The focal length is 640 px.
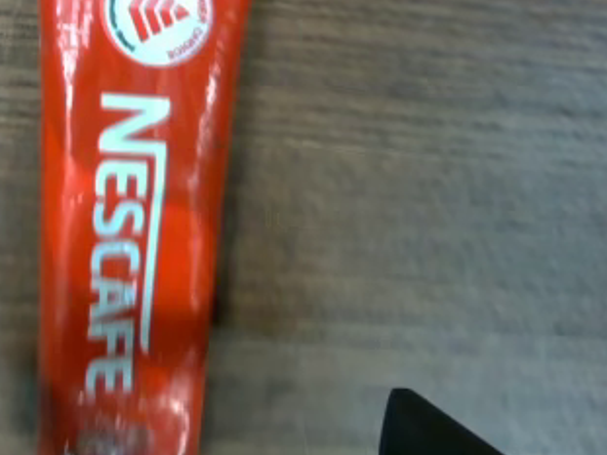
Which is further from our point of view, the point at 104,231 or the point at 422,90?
the point at 422,90

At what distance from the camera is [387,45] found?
0.107 metres

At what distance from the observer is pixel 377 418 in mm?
126

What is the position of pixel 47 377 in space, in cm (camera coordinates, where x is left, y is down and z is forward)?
(3.9, 2.4, 9.4)

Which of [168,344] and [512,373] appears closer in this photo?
[168,344]

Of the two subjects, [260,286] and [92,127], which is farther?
[260,286]

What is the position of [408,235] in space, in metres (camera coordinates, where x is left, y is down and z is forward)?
(-0.018, 0.001, 0.117)

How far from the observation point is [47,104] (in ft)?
0.279

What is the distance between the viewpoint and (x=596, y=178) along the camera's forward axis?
122 millimetres

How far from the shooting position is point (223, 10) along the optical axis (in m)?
0.087

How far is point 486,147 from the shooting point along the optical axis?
116mm

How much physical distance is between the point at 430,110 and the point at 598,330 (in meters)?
0.054

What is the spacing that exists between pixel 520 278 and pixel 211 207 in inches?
2.39

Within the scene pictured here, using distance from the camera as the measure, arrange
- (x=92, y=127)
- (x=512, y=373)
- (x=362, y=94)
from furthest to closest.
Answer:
(x=512, y=373) → (x=362, y=94) → (x=92, y=127)

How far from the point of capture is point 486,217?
120 millimetres

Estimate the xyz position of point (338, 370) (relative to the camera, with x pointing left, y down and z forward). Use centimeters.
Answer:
(-0.6, 2.6, 12.1)

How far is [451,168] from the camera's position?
0.378 feet

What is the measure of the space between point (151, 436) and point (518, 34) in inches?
3.48

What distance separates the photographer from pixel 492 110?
114mm

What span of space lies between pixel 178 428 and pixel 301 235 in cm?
3.8

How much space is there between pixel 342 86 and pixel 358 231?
25 millimetres

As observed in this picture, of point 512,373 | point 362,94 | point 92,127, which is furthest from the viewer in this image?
point 512,373
